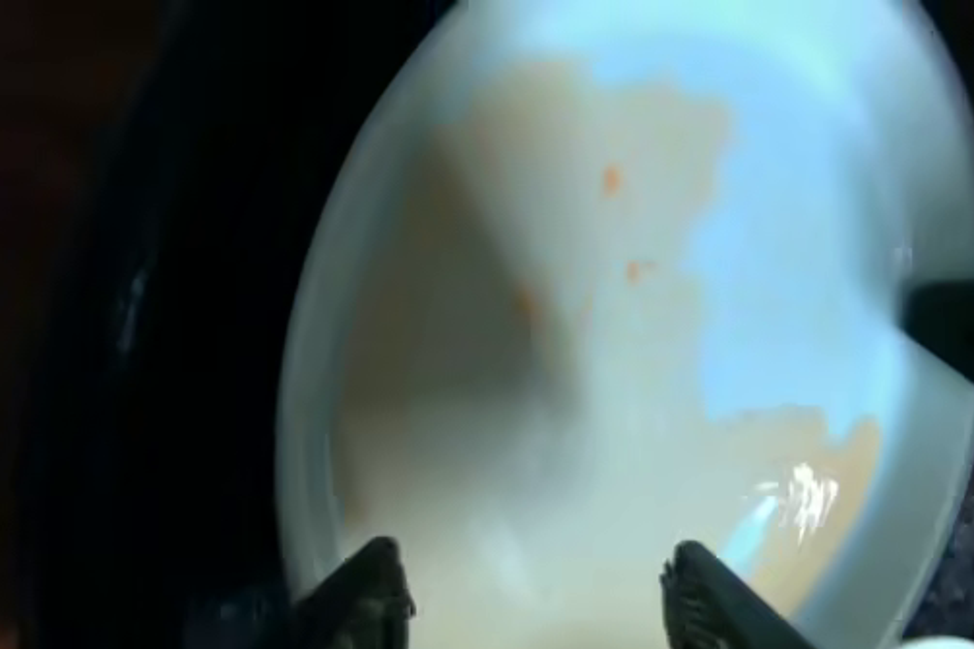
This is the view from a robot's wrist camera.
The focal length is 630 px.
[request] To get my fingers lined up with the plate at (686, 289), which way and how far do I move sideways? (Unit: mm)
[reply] 34 mm right
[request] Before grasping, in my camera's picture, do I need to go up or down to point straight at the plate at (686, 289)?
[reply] Up
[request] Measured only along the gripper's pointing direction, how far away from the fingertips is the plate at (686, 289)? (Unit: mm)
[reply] 62 mm
